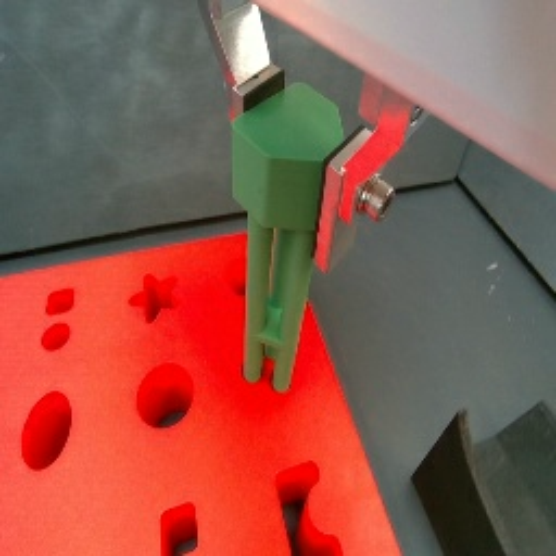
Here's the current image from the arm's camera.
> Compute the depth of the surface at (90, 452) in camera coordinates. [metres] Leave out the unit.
0.195
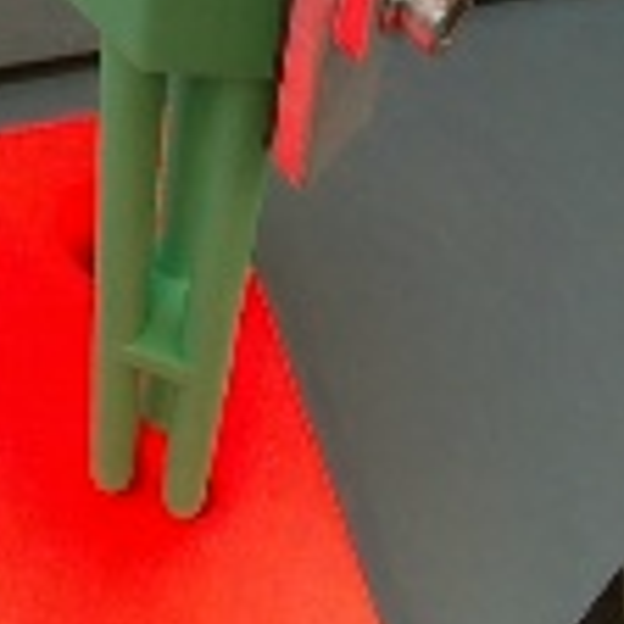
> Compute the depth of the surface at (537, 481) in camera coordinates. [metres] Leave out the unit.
0.334
